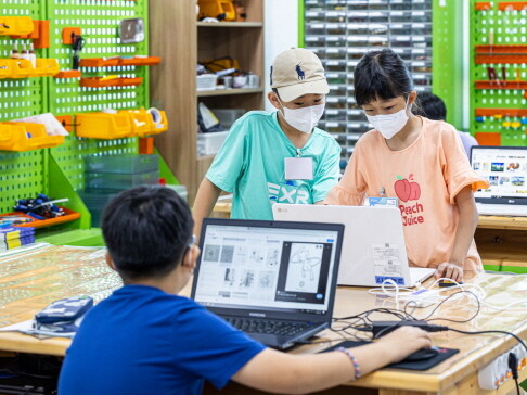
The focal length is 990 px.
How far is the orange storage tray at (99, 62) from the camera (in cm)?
552.7
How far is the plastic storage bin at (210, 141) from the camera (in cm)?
641.8
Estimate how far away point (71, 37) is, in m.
5.410
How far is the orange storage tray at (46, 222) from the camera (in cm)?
503.9
